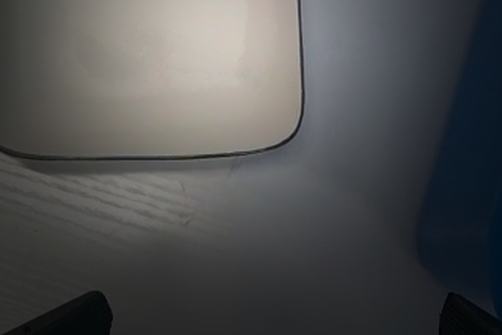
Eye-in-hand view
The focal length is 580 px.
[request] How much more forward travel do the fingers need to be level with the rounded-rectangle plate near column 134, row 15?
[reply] 197 mm
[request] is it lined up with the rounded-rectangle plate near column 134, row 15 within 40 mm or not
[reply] Nope
